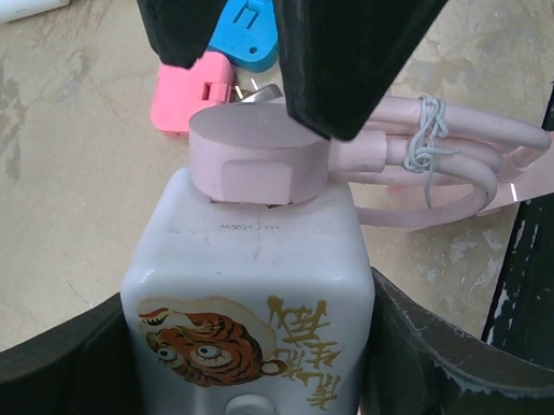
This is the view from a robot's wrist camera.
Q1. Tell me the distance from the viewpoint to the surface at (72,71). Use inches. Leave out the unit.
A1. 15.2

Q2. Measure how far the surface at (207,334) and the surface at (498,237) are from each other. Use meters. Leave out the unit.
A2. 0.247

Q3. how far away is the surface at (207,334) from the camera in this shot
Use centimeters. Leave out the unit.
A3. 10.3

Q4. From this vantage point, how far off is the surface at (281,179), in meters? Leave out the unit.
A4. 0.106

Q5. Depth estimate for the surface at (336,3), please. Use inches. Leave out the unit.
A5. 2.5

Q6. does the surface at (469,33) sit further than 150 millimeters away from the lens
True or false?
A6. true

